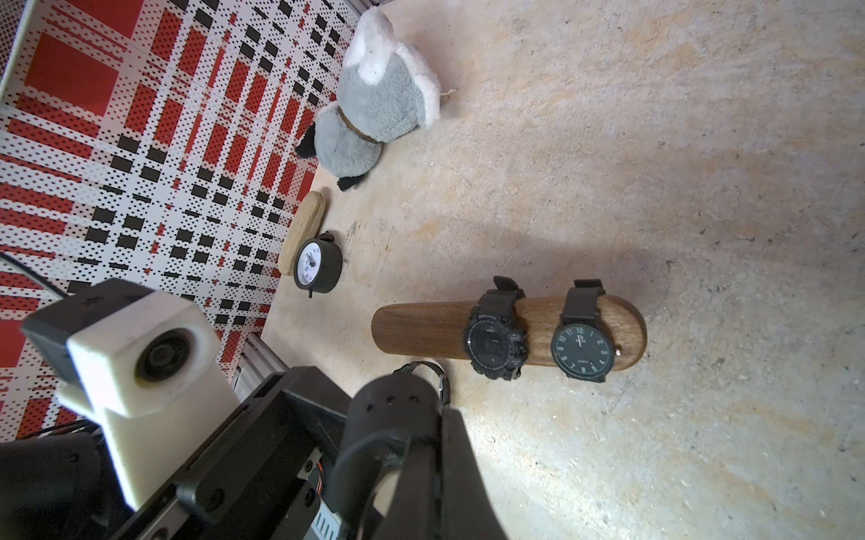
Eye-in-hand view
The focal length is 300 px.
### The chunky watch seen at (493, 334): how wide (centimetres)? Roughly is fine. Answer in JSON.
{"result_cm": 5}

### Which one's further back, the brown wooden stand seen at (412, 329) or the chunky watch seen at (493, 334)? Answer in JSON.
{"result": "brown wooden stand"}

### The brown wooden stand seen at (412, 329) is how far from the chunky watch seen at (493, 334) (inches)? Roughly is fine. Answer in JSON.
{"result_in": 4}

